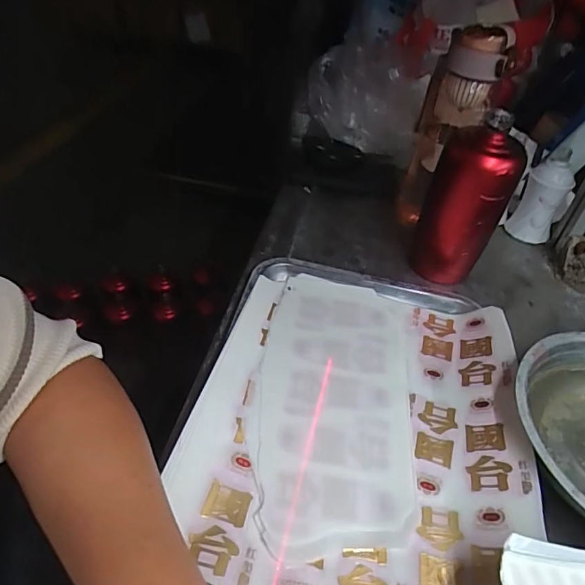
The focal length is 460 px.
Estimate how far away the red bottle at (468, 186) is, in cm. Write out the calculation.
Endpoints: (506, 110), (424, 279)
Real size ≈ 20.4 cm
Size in the image = √((506 - 424)² + (279 - 110)²) = 188 px
Distance = focal length × real size / size in the image = 460 × 20.4 / 188 = 49.9 cm
